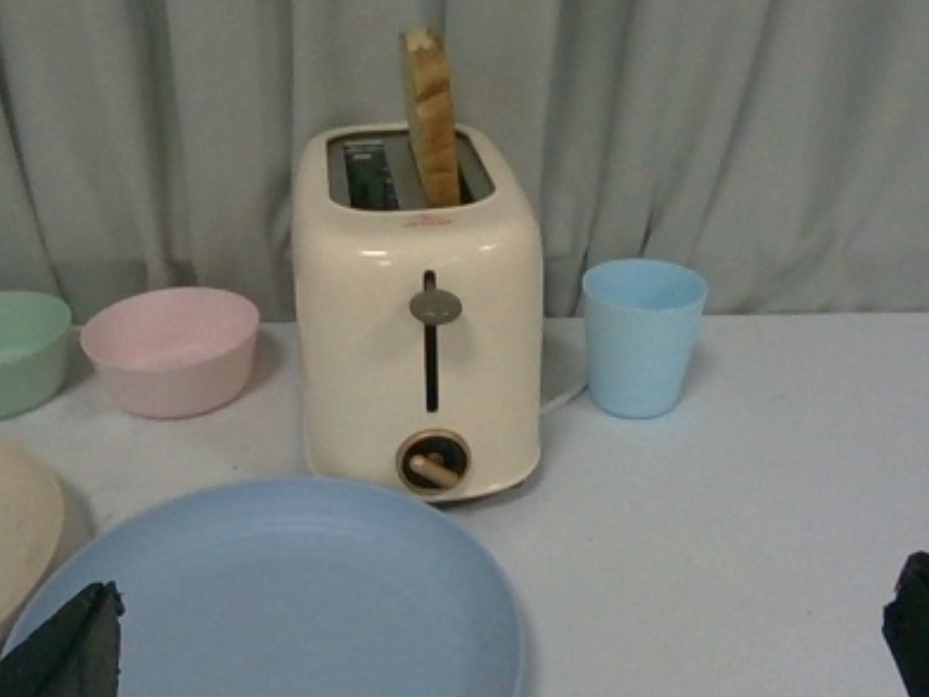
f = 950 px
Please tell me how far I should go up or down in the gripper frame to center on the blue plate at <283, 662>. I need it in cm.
25.5 cm down
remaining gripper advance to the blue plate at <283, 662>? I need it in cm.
22.8 cm
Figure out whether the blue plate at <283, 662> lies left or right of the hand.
left
